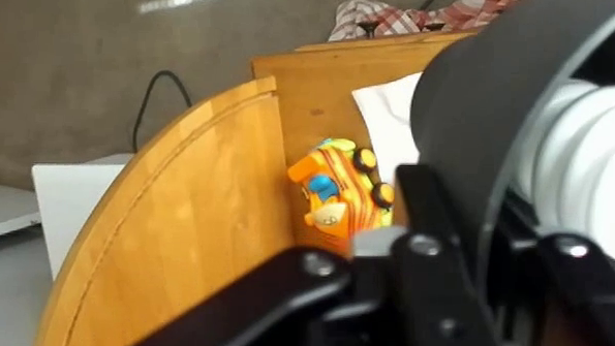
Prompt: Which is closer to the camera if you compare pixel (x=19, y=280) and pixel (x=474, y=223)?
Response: The nearer one is pixel (x=474, y=223).

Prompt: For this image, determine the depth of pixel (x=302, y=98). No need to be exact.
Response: Around 88 centimeters.

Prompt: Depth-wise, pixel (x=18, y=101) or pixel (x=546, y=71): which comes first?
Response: The closer one is pixel (x=546, y=71).

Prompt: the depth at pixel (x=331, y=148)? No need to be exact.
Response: Close to 83 centimeters.

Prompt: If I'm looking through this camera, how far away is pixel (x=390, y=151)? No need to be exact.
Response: 81 centimeters.

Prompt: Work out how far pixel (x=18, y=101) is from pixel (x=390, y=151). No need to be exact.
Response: About 225 centimeters, straight-line.

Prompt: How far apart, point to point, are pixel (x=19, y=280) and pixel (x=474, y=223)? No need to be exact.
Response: About 217 centimeters apart.

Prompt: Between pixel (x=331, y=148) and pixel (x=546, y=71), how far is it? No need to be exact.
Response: Roughly 68 centimeters in a straight line.

